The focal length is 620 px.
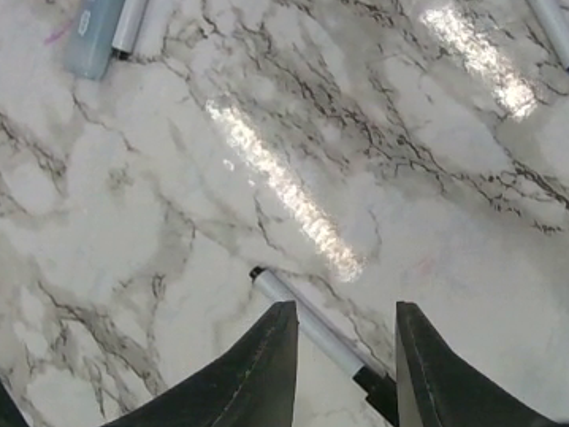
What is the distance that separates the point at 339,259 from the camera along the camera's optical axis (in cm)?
29.7

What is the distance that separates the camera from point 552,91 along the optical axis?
25.6 centimetres

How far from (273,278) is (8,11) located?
224 mm

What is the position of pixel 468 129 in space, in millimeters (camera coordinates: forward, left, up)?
(271, -82, 38)

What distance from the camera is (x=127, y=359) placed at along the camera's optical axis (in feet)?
1.143

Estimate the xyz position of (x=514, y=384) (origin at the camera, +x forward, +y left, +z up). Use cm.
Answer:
(26.2, -10.1, -7.6)

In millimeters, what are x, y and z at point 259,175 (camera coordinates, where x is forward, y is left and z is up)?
(315, 12, 19)

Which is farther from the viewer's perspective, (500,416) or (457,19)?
(457,19)

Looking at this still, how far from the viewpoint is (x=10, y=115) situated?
383 millimetres

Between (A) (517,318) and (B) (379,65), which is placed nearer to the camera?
(A) (517,318)

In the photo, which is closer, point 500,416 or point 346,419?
point 500,416

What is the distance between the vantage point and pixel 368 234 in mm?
291

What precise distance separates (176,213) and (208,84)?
68mm

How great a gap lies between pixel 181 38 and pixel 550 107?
7.43 inches

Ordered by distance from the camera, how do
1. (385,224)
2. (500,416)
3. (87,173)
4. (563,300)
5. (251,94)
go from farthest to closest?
(87,173)
(251,94)
(385,224)
(563,300)
(500,416)

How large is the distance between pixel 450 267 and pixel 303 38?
0.428ft

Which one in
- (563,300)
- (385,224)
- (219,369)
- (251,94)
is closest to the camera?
(219,369)

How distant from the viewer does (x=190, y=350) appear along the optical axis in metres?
0.332

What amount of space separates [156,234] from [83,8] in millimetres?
122

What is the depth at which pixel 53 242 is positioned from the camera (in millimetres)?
370

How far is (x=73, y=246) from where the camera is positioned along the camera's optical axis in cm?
36.4

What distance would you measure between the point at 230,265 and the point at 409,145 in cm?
10.9

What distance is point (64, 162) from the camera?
1.201 ft
